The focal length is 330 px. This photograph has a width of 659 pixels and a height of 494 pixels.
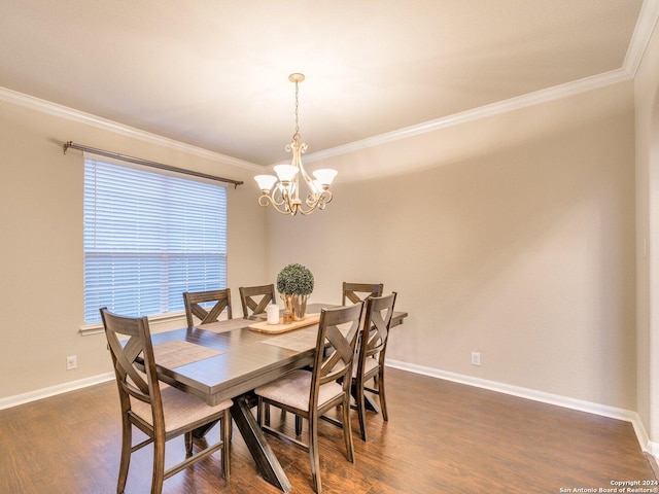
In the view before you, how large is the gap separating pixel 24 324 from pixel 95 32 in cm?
246

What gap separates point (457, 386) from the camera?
10.4ft

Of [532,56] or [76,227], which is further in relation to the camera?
[76,227]

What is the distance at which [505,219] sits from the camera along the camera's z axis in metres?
3.03

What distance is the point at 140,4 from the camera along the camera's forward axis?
182cm

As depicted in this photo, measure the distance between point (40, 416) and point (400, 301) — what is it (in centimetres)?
332

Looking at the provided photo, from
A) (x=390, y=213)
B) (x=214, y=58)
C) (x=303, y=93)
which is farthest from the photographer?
(x=390, y=213)

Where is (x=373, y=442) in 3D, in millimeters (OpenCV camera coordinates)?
(296, 1318, 2213)

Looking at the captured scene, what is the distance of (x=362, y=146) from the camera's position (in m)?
4.02

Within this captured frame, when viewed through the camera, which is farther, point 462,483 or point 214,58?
point 214,58

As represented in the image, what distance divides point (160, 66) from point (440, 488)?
327 centimetres

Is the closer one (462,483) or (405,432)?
(462,483)

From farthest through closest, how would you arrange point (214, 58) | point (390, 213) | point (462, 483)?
1. point (390, 213)
2. point (214, 58)
3. point (462, 483)

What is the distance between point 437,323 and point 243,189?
3.19 meters

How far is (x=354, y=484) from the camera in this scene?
71.0 inches

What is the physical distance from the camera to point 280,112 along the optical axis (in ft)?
10.4

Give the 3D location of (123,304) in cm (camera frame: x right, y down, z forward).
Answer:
(-220, 61, 349)

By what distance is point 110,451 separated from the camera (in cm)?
211

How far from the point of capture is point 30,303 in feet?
9.43

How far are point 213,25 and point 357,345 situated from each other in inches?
90.2

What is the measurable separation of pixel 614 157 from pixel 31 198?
4876mm

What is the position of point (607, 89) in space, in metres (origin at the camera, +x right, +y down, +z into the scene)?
(2.19, -1.25, 2.58)

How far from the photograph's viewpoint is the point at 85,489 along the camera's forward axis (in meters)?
1.77
